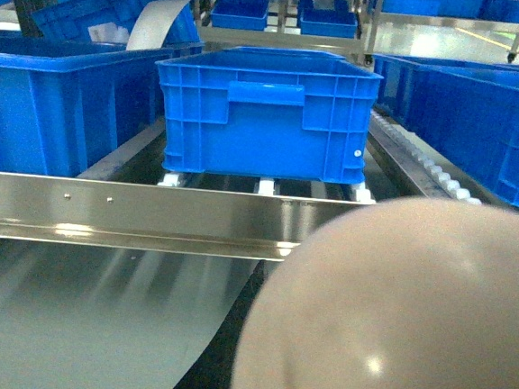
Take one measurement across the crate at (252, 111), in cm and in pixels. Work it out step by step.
True size ≈ 28.9 cm
Opposite edges: (165, 105), (369, 120)
Size in the image = √((369 - 165)² + (120 - 105)²) = 205 px
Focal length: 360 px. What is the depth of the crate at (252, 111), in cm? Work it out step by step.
Distance = focal length × true size / size in the image = 360 × 28.9 / 205 = 50.8 cm
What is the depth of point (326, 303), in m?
0.07
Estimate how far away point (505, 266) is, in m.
0.07
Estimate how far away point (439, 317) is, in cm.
6.1
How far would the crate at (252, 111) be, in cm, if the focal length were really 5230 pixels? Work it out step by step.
Distance = focal length × true size / size in the image = 5230 × 28.9 / 205 = 737.3 cm
